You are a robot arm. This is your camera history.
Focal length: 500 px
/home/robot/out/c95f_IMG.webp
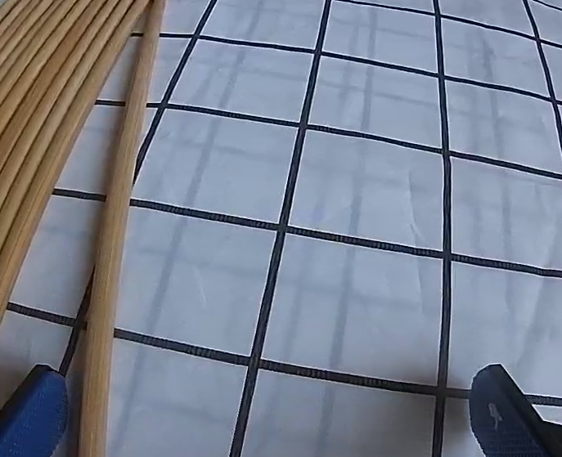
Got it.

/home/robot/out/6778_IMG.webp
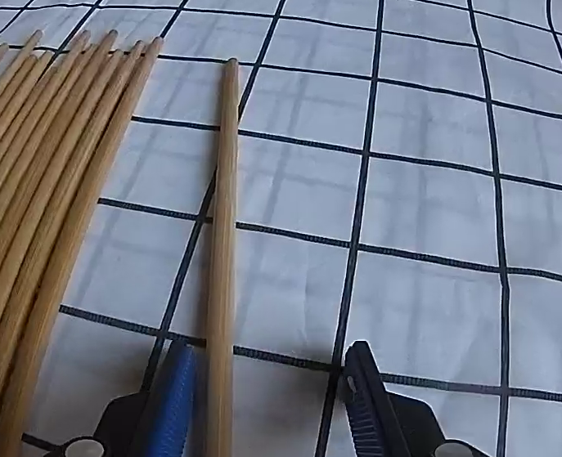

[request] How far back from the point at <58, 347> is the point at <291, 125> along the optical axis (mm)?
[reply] Around 49 millimeters, I think.
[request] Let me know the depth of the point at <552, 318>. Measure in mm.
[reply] Its depth is about 132 millimeters.
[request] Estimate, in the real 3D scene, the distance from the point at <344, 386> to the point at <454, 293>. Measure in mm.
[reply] It's about 46 millimeters.
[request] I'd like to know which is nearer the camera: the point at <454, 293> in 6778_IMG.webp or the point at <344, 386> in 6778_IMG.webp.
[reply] Pretty sure it's the point at <344, 386> in 6778_IMG.webp.
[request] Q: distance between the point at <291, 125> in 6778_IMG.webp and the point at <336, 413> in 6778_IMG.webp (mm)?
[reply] ~101 millimeters
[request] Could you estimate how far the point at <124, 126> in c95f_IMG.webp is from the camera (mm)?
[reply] 153 millimeters or so.
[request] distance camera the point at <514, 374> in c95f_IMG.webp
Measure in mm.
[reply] The camera is 117 millimeters from the point at <514, 374> in c95f_IMG.webp.
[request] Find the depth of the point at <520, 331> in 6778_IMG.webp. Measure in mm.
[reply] Estimated at 130 millimeters.
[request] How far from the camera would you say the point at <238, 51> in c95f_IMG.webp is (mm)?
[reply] Roughly 177 millimeters from the viewpoint.
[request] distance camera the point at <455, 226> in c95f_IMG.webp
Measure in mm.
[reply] That's 141 millimeters.
